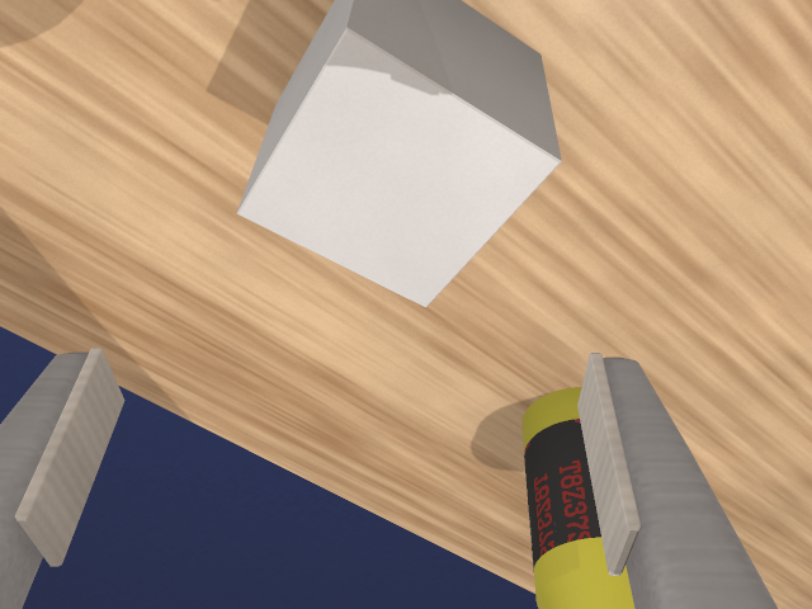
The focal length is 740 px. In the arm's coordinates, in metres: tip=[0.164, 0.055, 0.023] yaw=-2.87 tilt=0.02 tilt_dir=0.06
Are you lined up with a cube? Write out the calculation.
Cube: at (404, 141)
Where the gripper would land: (384, 108)
Gap right in the image: about 0.004 m
Gap up in the image: about -0.007 m
Image right, in the arm's axes = (cos(yaw), sin(yaw)) = (cos(-2.87), sin(-2.87)) = (-0.963, -0.268)
Image up, in the arm's axes = (-sin(yaw), cos(yaw)) = (0.268, -0.963)
Move = gap right * image right + gap up * image up = 0.004 * (-0.963, -0.268) + (-0.007) * (0.268, -0.963) = (-0.006, 0.006) m
New position = tip + move = (0.164, 0.055) + (-0.006, 0.006) = (0.158, 0.061) m
Length of the move = sqrt((-0.006)^2 + 0.006^2) = 0.008 m
Lined up (within 0.02 m)? 0.008 < 0.02, so yes
